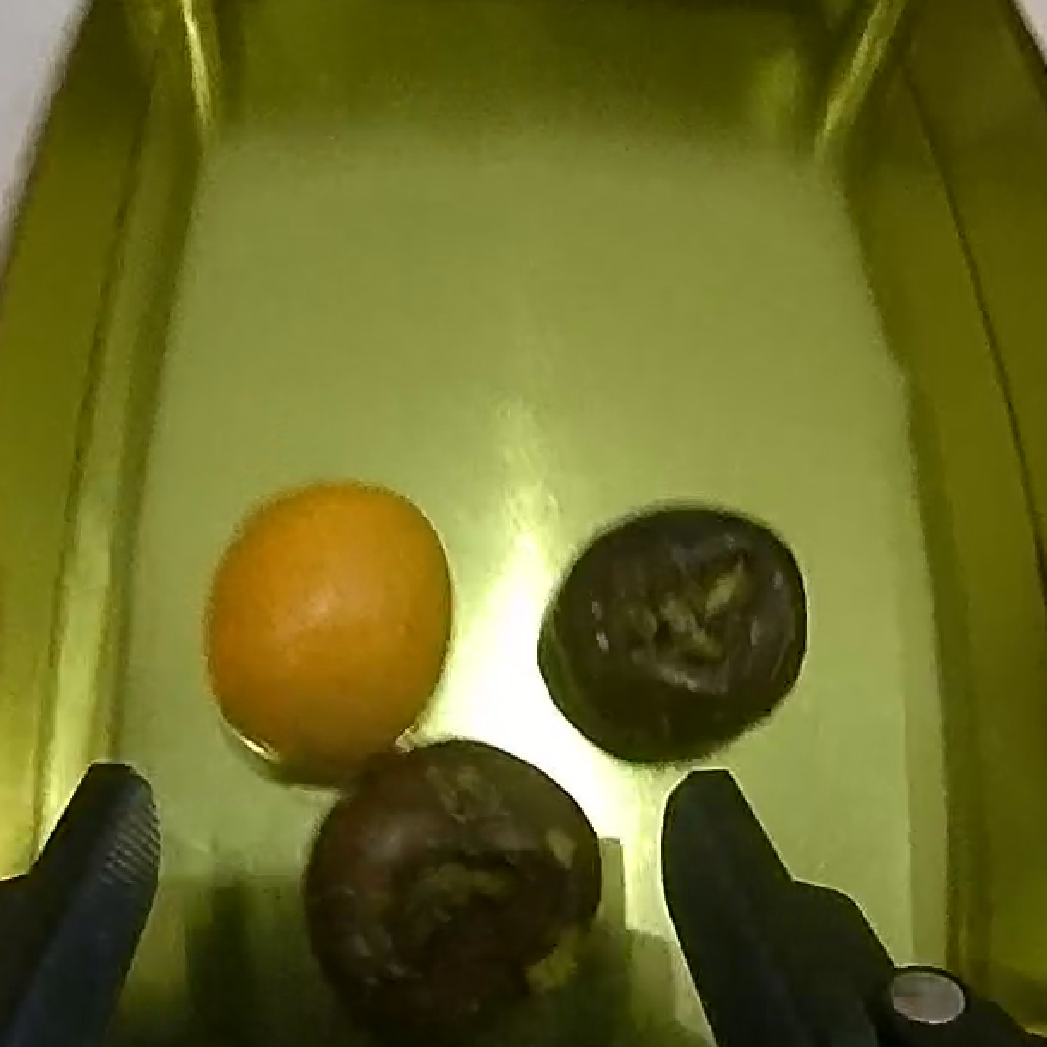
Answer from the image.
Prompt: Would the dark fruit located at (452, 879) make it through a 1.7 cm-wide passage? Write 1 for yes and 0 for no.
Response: 0

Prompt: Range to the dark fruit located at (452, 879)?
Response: 13.0 cm

